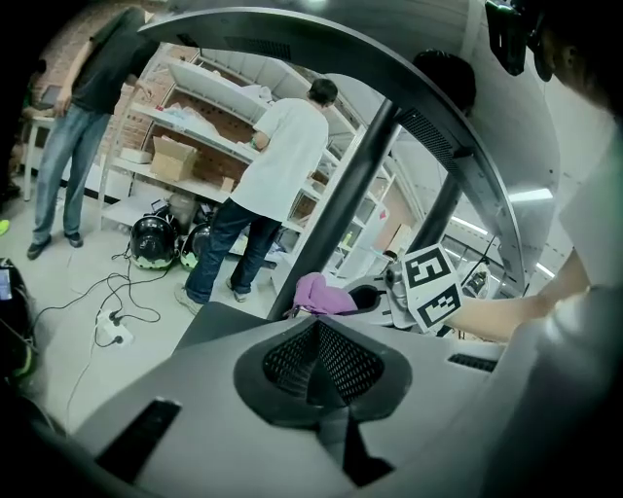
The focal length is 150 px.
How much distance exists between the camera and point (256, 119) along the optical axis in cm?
119.7

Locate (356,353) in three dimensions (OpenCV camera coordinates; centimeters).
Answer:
(2.3, 5.8, 6.6)

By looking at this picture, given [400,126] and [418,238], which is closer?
[400,126]

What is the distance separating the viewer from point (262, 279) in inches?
56.70

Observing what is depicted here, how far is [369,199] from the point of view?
7.491ft

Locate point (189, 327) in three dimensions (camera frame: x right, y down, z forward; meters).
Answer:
(-0.170, 0.113, 0.151)

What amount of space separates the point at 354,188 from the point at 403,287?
0.16 metres

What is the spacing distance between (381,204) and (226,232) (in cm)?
230.8

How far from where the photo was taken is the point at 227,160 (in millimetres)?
1433

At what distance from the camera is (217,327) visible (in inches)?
7.05

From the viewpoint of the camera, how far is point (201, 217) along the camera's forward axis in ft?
3.37

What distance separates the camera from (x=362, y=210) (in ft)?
7.80

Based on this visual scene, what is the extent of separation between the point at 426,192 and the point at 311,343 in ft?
15.14

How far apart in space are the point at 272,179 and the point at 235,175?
4.112 feet

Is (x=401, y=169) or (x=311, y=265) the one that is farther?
(x=401, y=169)

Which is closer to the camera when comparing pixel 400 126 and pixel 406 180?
pixel 400 126

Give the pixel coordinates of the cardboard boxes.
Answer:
(173, 157)

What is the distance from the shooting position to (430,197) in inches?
131.78
